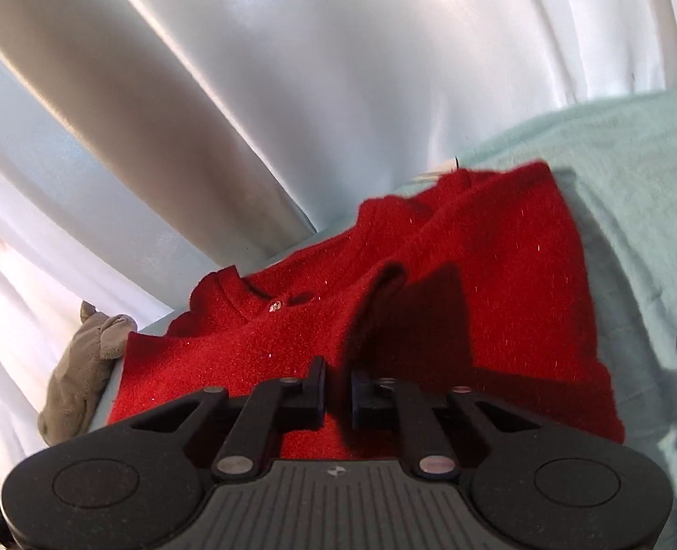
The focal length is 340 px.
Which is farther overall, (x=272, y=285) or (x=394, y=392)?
(x=272, y=285)

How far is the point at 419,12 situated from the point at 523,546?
32.2 cm

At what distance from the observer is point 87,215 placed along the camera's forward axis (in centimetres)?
37.6

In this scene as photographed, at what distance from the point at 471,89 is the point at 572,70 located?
0.113m

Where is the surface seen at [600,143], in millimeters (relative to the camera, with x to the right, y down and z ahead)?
(186, -95, 178)

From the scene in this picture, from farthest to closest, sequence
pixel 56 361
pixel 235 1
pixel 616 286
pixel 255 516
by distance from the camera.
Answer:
pixel 56 361, pixel 235 1, pixel 616 286, pixel 255 516

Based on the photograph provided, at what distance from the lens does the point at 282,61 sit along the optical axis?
0.825 ft

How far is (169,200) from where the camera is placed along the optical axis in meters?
0.350

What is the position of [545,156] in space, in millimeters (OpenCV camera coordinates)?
(152, -88, 209)

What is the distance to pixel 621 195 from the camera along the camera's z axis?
0.496ft

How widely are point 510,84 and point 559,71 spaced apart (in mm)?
57

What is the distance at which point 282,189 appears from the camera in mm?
364

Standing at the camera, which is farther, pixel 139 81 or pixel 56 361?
pixel 56 361

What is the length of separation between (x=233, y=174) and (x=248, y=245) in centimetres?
9.7

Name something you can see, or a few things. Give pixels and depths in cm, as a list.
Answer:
- curtain (332, 88): 27.5 cm

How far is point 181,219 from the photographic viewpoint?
0.369m

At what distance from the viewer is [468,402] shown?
0.259 ft

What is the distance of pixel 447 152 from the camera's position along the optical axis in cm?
32.2
